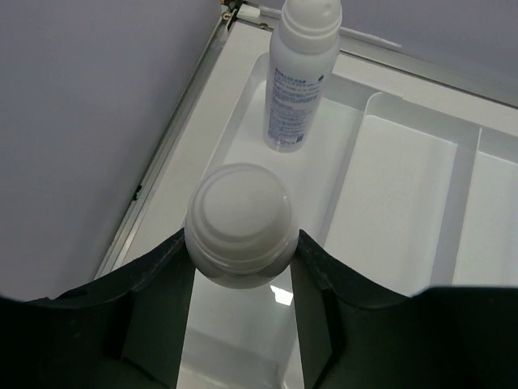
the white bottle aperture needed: 4 centimetres
